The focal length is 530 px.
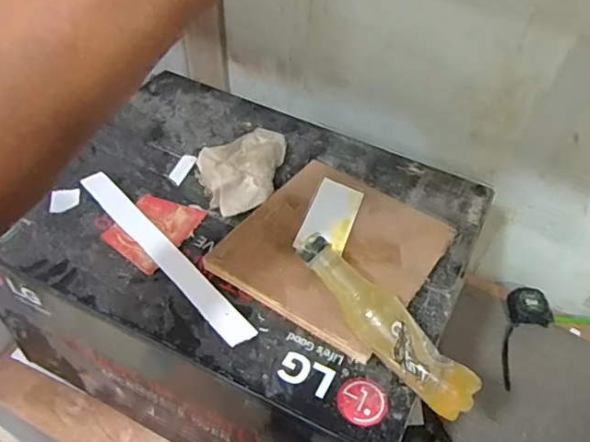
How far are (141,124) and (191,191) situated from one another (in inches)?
6.06

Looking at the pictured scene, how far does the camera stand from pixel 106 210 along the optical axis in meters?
0.643

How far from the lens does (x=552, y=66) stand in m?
0.700

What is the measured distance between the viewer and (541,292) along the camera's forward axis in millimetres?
929

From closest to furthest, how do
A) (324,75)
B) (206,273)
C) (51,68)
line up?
1. (51,68)
2. (206,273)
3. (324,75)

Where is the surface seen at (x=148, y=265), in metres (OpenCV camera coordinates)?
(-0.164, 0.051, 0.590)

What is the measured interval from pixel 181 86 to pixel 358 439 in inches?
23.80

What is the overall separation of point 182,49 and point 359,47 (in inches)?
11.92

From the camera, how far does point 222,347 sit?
20.70 inches

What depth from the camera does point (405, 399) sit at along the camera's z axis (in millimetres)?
497

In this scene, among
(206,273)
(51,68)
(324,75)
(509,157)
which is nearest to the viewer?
(51,68)

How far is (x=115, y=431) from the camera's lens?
0.751m

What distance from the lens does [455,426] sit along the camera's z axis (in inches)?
30.86

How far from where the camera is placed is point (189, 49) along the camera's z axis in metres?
0.914

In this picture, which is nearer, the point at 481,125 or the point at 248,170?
the point at 248,170

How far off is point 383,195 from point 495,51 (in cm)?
26.1

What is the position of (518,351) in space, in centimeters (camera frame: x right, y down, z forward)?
(37.0, 21.7, 85.6)

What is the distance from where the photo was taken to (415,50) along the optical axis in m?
0.795

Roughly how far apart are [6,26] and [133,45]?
0.054m

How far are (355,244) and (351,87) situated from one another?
14.83 inches

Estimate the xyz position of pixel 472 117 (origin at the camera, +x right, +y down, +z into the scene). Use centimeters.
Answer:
(27.1, -15.7, 81.3)

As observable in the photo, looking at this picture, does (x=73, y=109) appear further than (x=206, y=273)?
No
